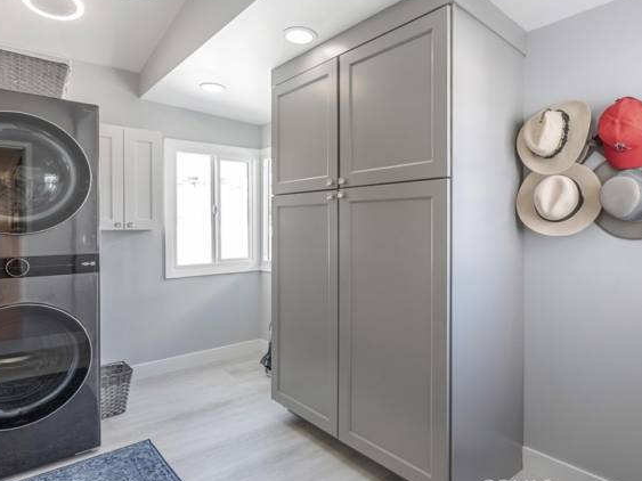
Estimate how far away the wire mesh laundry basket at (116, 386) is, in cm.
253.9
